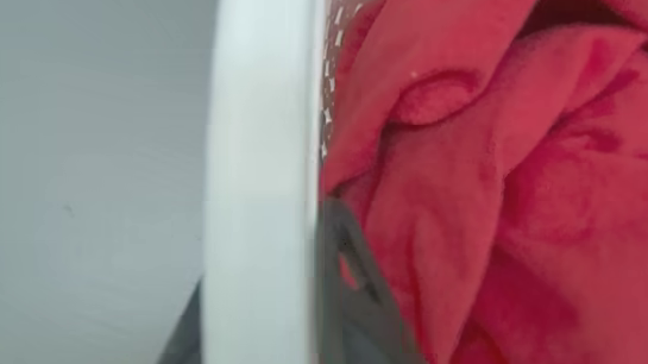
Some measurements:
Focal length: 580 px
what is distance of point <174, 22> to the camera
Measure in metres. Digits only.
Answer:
0.251
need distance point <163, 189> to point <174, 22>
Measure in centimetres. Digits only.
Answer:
7.3
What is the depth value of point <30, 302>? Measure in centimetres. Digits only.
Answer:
23.2
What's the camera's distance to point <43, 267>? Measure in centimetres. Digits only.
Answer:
23.5
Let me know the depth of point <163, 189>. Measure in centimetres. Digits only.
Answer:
24.4
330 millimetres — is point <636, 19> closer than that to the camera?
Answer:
yes
